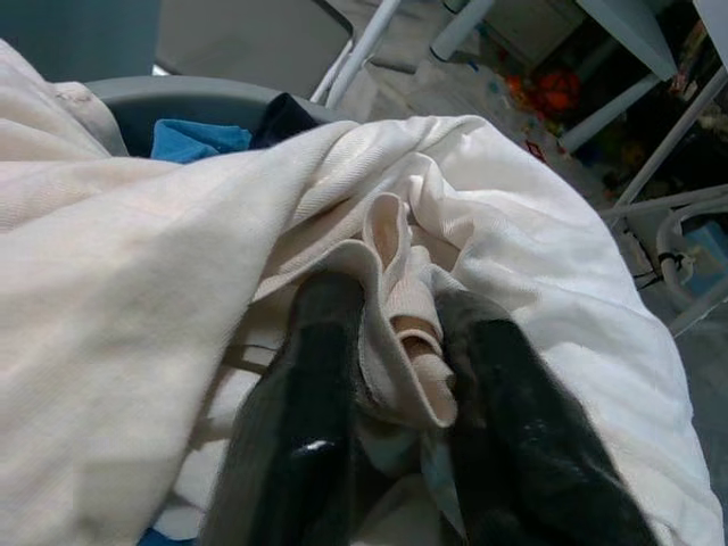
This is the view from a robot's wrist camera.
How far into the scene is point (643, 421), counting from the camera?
about 0.113 meters
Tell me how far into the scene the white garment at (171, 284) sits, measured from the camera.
about 0.075 meters
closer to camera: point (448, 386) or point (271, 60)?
point (448, 386)
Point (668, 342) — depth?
about 0.128 meters
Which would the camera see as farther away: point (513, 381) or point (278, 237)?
point (278, 237)
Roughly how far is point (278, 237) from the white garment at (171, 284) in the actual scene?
about 0.022 meters
